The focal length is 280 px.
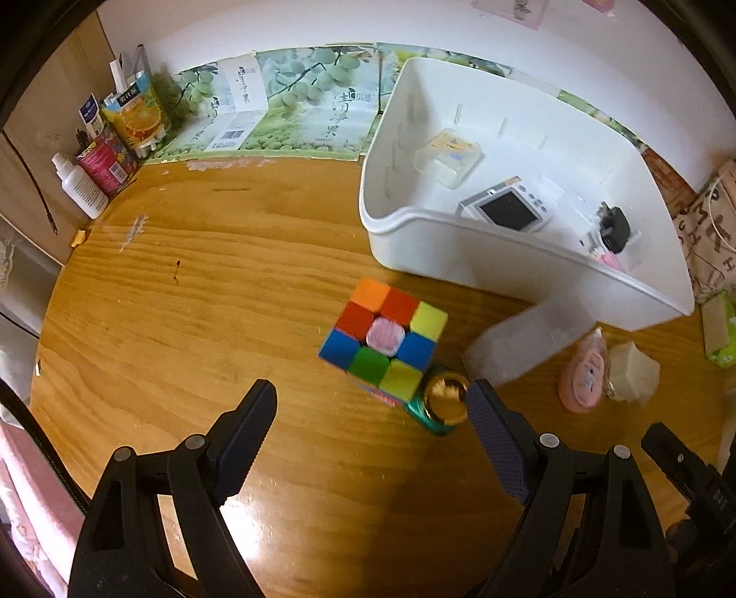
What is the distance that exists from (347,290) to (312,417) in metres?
0.097

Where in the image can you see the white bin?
[506,272]

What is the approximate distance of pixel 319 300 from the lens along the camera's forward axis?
0.211m

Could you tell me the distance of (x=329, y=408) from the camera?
184mm

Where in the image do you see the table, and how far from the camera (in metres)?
(184,322), 0.204 metres

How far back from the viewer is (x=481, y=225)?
135 mm

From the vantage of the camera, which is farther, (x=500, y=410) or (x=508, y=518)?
(x=508, y=518)

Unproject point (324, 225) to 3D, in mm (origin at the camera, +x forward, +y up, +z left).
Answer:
(235, 70, 38)

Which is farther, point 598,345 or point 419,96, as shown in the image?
point 419,96

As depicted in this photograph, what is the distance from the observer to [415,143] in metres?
0.270

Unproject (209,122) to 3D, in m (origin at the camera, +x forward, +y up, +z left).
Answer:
(0.307, 0.277, 0.238)

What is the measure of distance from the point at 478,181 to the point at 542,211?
0.074 metres

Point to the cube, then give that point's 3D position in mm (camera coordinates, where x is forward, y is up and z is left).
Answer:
[384, 341], at (145, -17, -9)

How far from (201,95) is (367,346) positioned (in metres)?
0.437

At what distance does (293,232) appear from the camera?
23.3 centimetres

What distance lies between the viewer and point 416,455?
0.565 ft

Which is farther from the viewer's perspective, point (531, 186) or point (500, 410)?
point (531, 186)

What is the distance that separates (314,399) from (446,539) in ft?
0.478

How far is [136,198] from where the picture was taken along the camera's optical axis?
262mm

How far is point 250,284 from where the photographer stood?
0.216 metres
